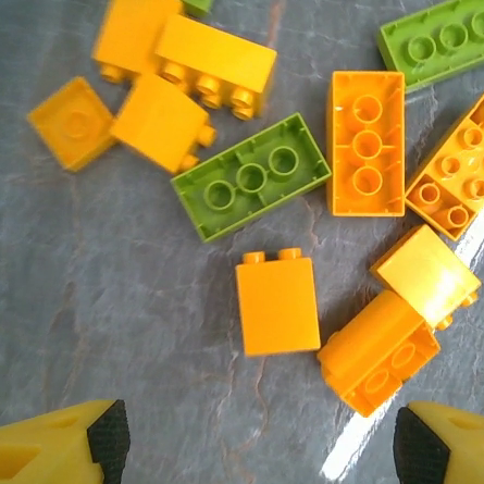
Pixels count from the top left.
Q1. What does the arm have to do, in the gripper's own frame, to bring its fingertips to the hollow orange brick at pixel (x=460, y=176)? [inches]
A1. Go 3.5 inches right, 0.9 inches up and 4.7 inches forward.

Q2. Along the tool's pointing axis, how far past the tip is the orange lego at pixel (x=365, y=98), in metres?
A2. Something like 0.133 metres.

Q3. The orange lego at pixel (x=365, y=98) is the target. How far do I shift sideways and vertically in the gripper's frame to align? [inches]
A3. To line the gripper up with the orange lego at pixel (x=365, y=98) in its own frame, it should move 1.8 inches right and 2.2 inches up.

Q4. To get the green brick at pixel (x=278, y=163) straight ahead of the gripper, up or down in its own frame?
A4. In gripper coordinates, pointing straight at the green brick at pixel (x=278, y=163) requires the gripper to move up.

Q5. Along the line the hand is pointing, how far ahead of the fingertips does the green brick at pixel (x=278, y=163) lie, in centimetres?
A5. Something like 13.0 centimetres.

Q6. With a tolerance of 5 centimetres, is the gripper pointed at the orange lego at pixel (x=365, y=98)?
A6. no

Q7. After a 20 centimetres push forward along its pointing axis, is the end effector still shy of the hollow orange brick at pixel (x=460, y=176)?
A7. no

